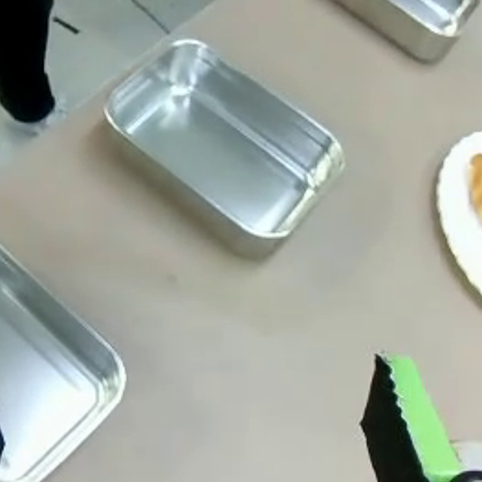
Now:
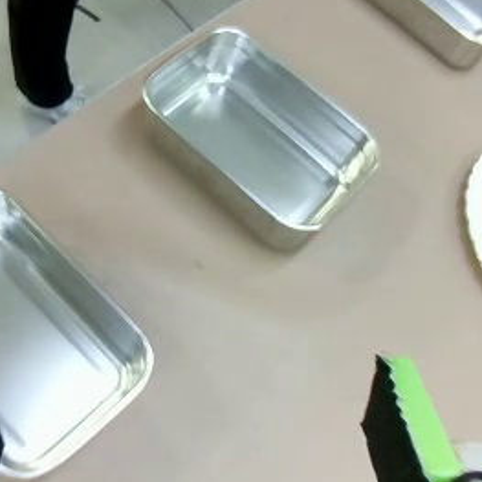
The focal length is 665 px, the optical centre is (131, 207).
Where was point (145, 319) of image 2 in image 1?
[119, 335]
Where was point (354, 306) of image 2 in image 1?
[329, 309]
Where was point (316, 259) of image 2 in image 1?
[288, 264]
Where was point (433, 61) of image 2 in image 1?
[400, 56]
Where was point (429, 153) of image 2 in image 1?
[400, 149]
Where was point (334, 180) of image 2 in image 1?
[303, 184]
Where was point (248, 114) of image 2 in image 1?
[215, 123]
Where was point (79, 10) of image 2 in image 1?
[57, 23]
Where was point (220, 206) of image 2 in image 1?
[190, 217]
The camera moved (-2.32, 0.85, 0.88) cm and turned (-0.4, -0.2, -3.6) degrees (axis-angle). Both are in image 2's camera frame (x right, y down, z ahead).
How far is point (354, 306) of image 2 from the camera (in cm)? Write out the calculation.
Same point in image 1: (329, 309)
Lens distortion: too large to triangulate
Depth ~ 51.4 cm
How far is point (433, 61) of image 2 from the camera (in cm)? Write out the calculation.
Same point in image 1: (400, 56)
Lens distortion: too large to triangulate
Depth ~ 66.5 cm
